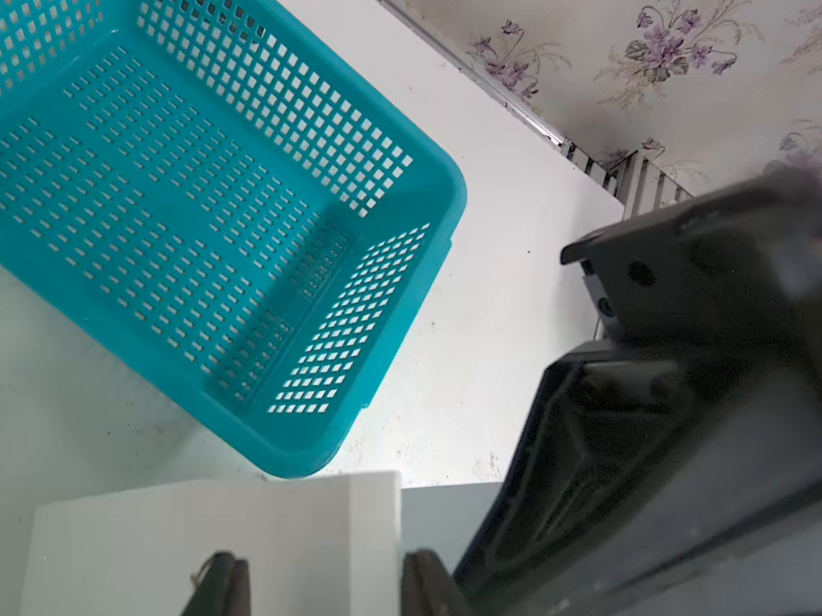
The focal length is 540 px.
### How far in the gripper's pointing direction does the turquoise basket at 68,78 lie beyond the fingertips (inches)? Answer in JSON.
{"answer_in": 15.5}

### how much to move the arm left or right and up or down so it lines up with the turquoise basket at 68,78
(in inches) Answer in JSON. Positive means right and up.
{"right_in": -8.3, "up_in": 0.7}

